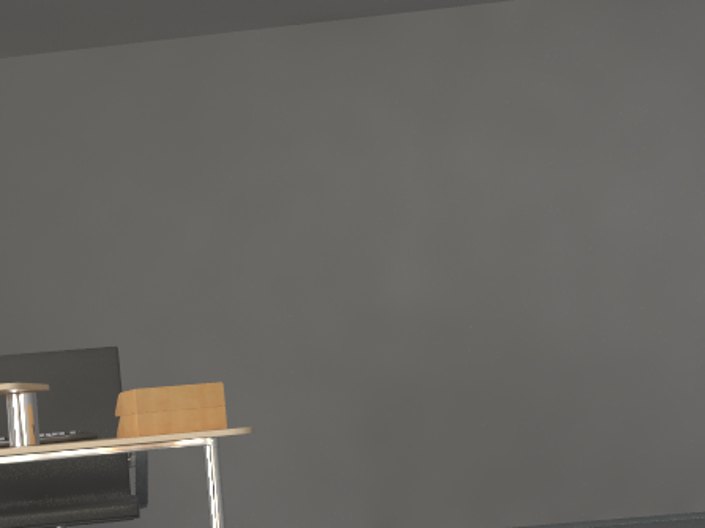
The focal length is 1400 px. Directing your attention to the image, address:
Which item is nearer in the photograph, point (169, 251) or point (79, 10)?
point (79, 10)

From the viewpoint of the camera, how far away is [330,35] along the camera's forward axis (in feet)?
26.6

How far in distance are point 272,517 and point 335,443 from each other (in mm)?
546

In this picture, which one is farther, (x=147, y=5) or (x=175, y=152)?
(x=175, y=152)

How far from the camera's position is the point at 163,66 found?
8.10 meters

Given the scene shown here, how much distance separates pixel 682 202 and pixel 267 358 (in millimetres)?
2478

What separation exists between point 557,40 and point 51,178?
3.01 m

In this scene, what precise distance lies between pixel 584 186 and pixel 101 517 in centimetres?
446

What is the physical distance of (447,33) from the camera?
318 inches

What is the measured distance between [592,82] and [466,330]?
1.57m

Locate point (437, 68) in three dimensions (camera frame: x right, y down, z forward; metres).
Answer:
(0.48, -1.12, 8.06)

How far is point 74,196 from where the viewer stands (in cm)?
804

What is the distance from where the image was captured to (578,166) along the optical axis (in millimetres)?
7968

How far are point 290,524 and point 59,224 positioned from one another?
2175mm

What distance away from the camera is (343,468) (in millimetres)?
7838

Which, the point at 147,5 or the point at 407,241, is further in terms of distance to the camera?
the point at 407,241

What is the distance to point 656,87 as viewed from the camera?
8.00 meters

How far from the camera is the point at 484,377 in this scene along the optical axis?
787cm

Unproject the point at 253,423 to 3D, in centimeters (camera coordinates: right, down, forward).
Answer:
(-56, 90, 788)

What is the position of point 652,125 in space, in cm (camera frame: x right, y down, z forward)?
(168, -78, 798)

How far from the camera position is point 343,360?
7.90 meters
